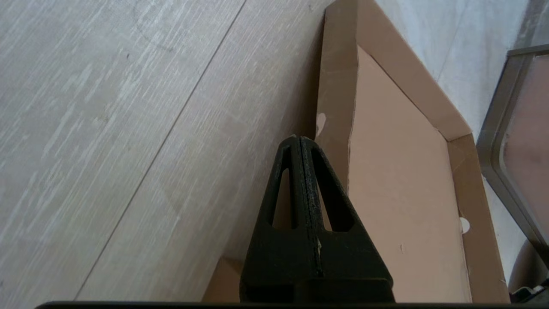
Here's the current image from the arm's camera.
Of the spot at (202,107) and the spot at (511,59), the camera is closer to the spot at (202,107).
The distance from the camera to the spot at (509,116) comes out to 49.0 cm.
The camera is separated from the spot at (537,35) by 54.2 cm.
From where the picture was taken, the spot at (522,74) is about 51.4 cm away.
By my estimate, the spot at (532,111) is 48.6 cm from the camera.
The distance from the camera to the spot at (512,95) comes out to 50.8 cm.
